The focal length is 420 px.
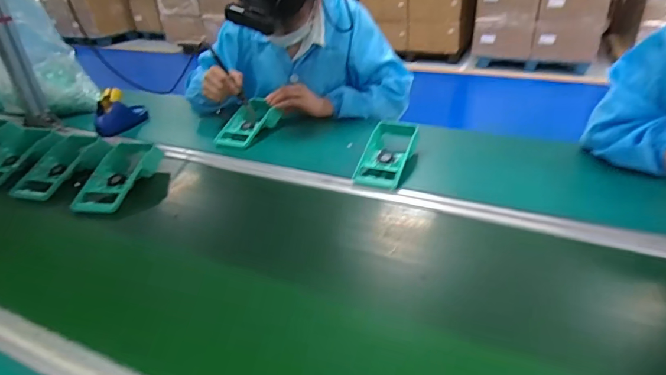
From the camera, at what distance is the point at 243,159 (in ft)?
2.944

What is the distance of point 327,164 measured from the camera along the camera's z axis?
0.910 meters

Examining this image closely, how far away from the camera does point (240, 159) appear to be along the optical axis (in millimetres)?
903

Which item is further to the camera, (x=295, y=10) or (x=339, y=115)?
(x=339, y=115)

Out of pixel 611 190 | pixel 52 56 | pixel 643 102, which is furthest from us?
pixel 52 56

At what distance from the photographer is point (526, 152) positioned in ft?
2.876

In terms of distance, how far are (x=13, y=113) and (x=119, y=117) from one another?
1.110 ft

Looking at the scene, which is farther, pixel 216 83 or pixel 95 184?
pixel 216 83

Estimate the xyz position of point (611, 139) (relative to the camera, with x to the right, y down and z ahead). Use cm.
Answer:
(48.6, -8.3, 72.8)

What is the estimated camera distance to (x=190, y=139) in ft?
4.113

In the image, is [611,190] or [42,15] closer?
[611,190]

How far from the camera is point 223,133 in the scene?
0.916 meters

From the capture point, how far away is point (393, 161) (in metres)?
0.760

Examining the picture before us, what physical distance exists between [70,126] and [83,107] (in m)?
0.080

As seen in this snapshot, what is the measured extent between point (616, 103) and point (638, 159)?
0.106 meters

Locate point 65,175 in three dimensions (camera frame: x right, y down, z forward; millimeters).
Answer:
(-501, -23, 789)

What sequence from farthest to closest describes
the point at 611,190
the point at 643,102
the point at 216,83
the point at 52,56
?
the point at 52,56
the point at 216,83
the point at 611,190
the point at 643,102

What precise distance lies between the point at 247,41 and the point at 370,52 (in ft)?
1.037

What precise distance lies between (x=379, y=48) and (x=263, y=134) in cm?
37.4

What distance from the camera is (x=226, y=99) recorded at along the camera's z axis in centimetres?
94.2

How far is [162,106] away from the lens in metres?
1.144

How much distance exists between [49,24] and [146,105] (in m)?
0.293

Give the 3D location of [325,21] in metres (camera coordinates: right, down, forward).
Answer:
(-0.017, -0.393, 0.994)
